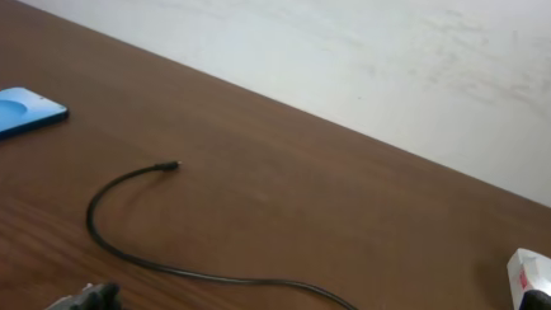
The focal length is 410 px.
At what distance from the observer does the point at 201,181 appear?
43.2 centimetres

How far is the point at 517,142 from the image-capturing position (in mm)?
551

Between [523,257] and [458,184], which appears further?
[458,184]

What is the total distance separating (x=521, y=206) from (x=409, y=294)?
1.003ft

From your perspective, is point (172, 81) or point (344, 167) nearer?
point (344, 167)

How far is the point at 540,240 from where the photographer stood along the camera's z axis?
0.481m

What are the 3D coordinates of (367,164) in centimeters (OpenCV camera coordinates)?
(12.6, 1.3, 54.9)

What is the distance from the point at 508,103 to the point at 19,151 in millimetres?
576

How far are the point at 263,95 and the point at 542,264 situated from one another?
45.8 centimetres

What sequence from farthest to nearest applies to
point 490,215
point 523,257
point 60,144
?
point 490,215 → point 60,144 → point 523,257

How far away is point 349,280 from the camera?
0.352 m

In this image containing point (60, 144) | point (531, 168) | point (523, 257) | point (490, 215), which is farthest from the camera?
point (531, 168)

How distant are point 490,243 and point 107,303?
0.463 metres

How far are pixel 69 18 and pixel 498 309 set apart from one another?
2.540 feet

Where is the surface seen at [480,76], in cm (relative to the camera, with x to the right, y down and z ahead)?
(28.2, -10.8, 53.8)

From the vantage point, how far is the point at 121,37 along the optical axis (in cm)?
72.3

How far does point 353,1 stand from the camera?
563 mm

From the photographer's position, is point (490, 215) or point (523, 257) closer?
point (523, 257)

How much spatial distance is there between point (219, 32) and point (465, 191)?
0.438 meters

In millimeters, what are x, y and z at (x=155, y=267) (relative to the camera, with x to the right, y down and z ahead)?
(-89, 84, 320)

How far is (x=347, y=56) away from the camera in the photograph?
0.595 metres

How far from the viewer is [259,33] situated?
63.0 cm

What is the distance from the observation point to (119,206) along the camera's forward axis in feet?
1.219
